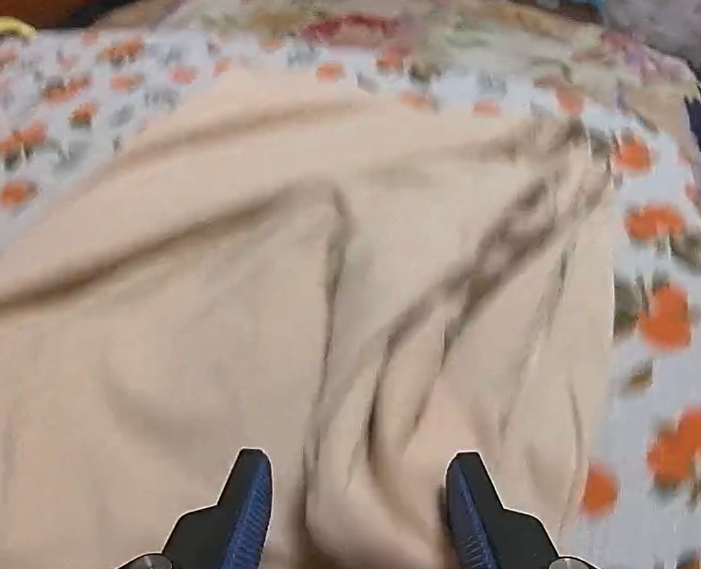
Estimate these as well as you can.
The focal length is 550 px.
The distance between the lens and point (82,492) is 15.0 centimeters.
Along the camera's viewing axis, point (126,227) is 23.2 centimeters out.
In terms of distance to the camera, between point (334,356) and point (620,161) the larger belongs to point (620,161).
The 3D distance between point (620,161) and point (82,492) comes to 33.0 centimeters.
